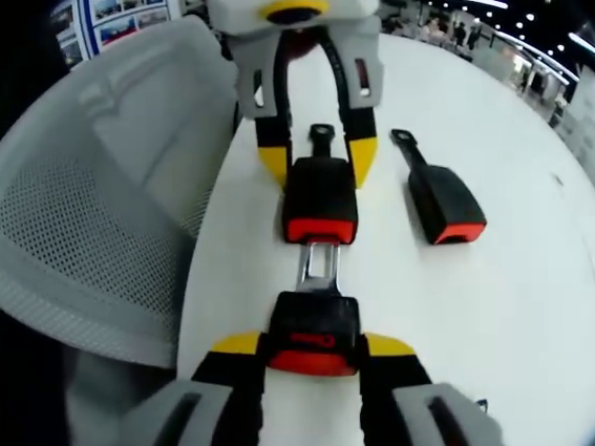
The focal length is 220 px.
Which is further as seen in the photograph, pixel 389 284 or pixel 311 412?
pixel 389 284

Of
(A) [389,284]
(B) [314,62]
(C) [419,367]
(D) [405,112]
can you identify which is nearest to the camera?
(C) [419,367]

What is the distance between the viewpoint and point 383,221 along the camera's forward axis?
0.167 m

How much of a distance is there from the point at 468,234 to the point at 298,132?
0.204m

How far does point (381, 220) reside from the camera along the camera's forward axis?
0.168 meters

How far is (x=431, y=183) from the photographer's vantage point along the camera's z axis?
0.501 ft

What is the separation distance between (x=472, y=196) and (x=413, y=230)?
0.062 metres

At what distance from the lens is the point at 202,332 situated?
0.128 metres

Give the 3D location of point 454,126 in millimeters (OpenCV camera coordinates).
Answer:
(244, -157, 259)

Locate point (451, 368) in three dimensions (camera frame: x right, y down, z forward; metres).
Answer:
(0.104, 0.097, 0.097)

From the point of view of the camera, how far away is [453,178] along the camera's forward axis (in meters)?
0.155

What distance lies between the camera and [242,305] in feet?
0.452

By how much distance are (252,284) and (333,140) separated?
17.4 cm

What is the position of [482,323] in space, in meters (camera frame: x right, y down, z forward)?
(0.139, 0.073, 0.110)

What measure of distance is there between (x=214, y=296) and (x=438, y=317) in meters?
0.158

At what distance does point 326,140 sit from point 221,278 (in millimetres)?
171

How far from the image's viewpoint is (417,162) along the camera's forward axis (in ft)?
0.637

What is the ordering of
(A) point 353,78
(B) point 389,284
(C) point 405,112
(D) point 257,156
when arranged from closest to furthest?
(A) point 353,78, (B) point 389,284, (D) point 257,156, (C) point 405,112

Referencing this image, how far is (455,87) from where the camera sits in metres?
0.391

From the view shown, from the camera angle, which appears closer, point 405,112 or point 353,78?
point 353,78

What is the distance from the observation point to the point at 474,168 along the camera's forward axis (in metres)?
0.203

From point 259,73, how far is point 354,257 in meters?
0.142

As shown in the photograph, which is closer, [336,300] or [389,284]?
[336,300]
